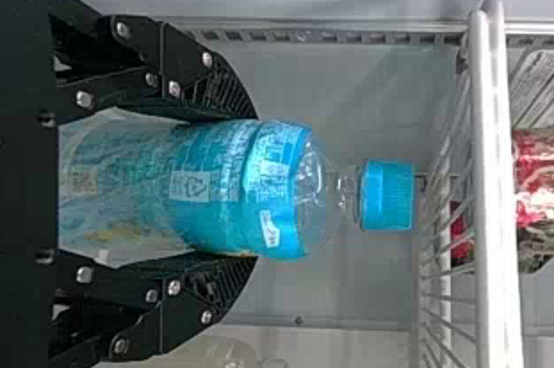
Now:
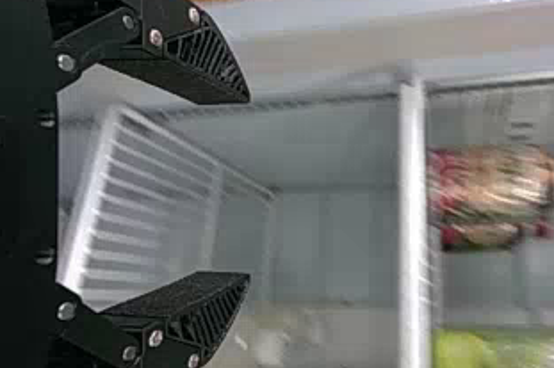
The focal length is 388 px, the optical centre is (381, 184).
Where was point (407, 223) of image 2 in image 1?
[490, 255]
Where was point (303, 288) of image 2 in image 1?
[244, 300]
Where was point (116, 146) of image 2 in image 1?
out of view
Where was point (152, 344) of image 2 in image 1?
on the gripper
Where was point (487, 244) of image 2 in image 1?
hidden
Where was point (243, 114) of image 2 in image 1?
hidden
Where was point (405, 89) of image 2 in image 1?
[481, 21]
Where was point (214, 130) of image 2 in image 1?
hidden
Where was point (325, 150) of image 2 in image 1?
[295, 120]
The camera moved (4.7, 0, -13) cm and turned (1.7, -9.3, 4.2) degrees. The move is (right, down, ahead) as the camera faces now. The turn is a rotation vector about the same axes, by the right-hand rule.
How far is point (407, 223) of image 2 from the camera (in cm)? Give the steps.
Same point in image 1: (490, 255)
Lens distortion: small
Corrected for the turn = (490, 255) rotated by (-1.7, 9.3, -4.2) degrees = (569, 261)
Shift in x = 569 − 407 = 162 px
Pixels from centre = 569 − 381 = 188 px
Depth = (focal length × move right − pixels from centre × move ahead) / shift = (388 × 4.7 − 188 × (-13)) / 162 = (1823.6 − (-2444)) / 162 = 4267.6 / 162 = 26.3 cm
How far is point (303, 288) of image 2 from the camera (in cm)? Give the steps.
Same point in image 1: (244, 300)
Lens distortion: small
Corrected for the turn = (244, 300) rotated by (-1.7, 9.3, -4.2) degrees = (319, 315)
Shift in y = 315 − 288 = 27 px
Pixels from centre = 315 − 184 = 131 px
Depth = (focal length × move down − pixels from centre × move ahead) / shift = (388 × 0 − 131 × (-13)) / 27 = (0 − (-1703)) / 27 = 1703 / 27 = 63.1 cm
